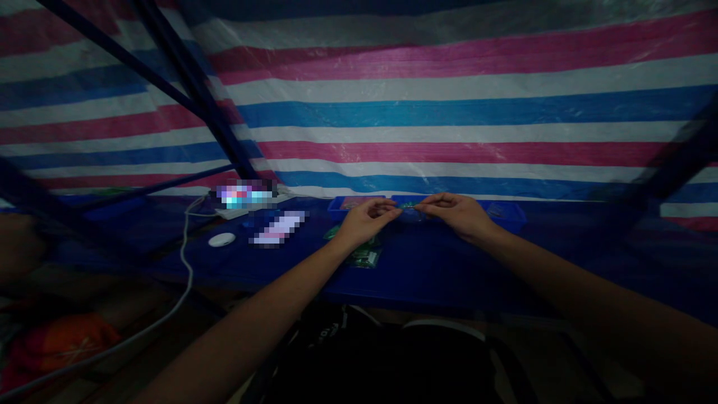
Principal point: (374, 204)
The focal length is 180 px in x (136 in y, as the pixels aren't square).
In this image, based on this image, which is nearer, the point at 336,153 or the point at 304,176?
the point at 336,153

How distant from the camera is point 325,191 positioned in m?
0.673

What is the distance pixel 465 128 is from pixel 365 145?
27.8cm

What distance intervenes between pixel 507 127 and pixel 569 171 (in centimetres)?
23.6

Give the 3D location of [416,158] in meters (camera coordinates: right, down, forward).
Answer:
(0.125, -0.182, 0.543)

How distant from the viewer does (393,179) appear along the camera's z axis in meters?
0.586

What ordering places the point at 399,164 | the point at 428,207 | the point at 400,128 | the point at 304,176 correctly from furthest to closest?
the point at 304,176, the point at 399,164, the point at 400,128, the point at 428,207

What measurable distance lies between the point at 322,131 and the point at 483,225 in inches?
19.93

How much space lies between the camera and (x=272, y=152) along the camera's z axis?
0.607 metres

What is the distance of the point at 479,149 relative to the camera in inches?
20.07

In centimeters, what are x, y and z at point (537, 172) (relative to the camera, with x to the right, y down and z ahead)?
(46.1, -12.1, 51.6)

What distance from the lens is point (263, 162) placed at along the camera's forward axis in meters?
0.620

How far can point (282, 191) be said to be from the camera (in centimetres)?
63.3

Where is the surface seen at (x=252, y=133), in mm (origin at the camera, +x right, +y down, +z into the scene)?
(-371, -284, 555)

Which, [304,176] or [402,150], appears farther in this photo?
[304,176]

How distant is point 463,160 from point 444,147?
77 millimetres

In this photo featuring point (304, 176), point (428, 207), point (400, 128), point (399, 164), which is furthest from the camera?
point (304, 176)

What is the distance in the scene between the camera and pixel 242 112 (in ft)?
1.689

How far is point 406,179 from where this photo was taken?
0.580 meters

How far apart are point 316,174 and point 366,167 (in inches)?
7.20

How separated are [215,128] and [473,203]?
0.746 meters

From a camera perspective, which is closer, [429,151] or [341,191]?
[429,151]

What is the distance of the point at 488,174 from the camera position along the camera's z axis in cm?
54.4
